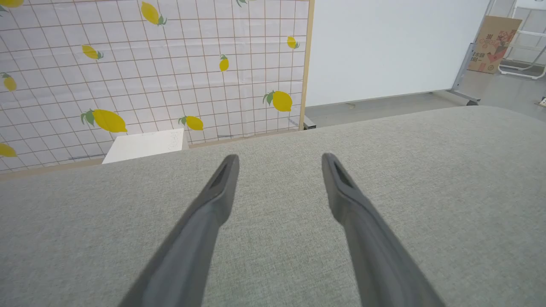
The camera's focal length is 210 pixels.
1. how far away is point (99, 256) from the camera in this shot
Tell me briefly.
Maybe 146mm.
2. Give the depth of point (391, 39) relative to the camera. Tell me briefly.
Close to 1034mm.
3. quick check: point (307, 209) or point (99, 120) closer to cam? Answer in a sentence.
I'd say point (307, 209).
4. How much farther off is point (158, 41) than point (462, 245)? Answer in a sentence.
My estimate is 445mm.
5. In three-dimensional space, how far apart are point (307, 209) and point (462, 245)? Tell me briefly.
About 119mm apart.
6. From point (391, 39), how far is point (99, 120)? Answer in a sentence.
I get 1307mm.
